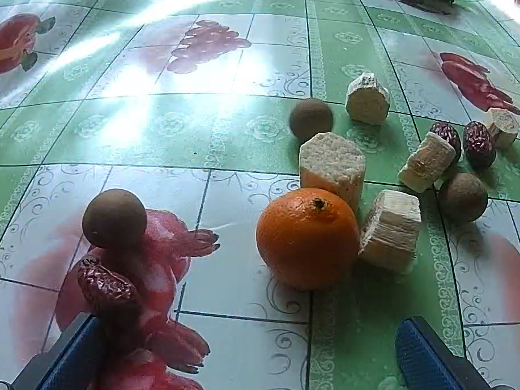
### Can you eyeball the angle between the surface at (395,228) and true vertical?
About 56 deg

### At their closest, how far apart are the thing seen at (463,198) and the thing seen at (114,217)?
About 0.123 meters

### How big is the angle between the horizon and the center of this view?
About 50 deg

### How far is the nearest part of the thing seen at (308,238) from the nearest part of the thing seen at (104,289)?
About 0.043 meters

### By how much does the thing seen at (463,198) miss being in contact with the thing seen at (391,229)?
About 0.029 meters

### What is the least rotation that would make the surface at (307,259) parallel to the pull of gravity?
About 27 deg

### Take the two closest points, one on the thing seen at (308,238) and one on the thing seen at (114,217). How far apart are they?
About 0.042 meters

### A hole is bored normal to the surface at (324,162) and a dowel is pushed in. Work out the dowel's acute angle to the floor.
About 86 deg

